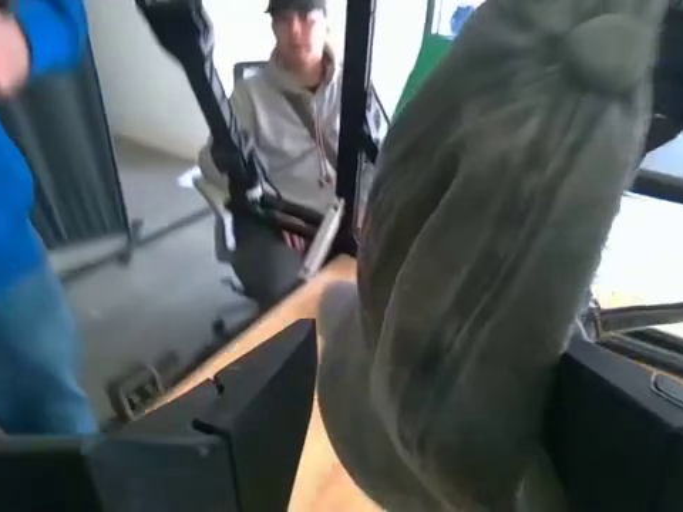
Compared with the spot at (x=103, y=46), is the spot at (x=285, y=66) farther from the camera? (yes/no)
No

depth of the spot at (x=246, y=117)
About 142.2 centimetres

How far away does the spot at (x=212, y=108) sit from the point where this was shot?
About 79.2 centimetres

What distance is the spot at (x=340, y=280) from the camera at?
About 74.0 centimetres

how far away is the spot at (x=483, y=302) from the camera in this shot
About 8.3 centimetres

